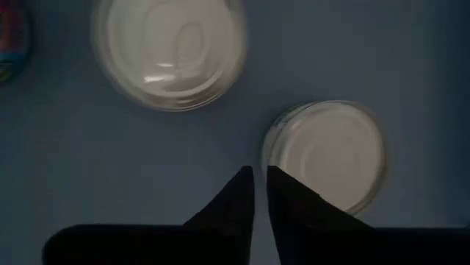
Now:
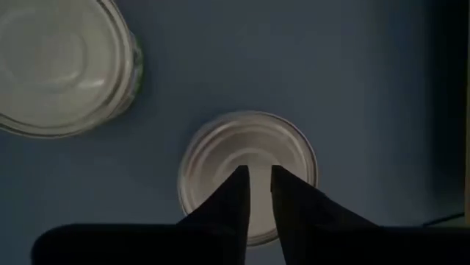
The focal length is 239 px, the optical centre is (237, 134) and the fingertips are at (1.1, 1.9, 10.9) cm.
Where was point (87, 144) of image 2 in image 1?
[182, 122]
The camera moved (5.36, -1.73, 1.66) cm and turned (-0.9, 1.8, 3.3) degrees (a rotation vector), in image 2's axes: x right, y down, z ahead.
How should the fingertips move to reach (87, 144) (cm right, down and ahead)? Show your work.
Same point in image 1: (182, 122)
Lens distortion: small
Corrected for the turn = (182, 122) rotated by (0.9, -1.8, -3.3) degrees = (173, 122)
Disparity in x = 173 - 87 = 86 px
Pixels from centre = 173 - 237 = -64 px
Depth = (focal length · move right - pixels from centre · move ahead) / disparity = (239 · 5.36 - (-64) · 1.66) / 86 = (1281.04 - (-106.24)) / 86 = 1387.28 / 86 = 16.1 cm
Right of the camera = (x - centre x) · depth / focal length = (87 - 237) · 16.1 / 239 = -10.1 cm
Down from the camera = (y - centre y) · depth / focal length = (144 - 134) · 16.1 / 239 = 0.7 cm
From the fingertips = (right, down, depth) - fingertips = (-10.1, 0.7, 16.1) - (1.1, 1.9, 10.9) = (-11.2, -1.2, 5.2) cm
Would closing now pinch that exact spot? no
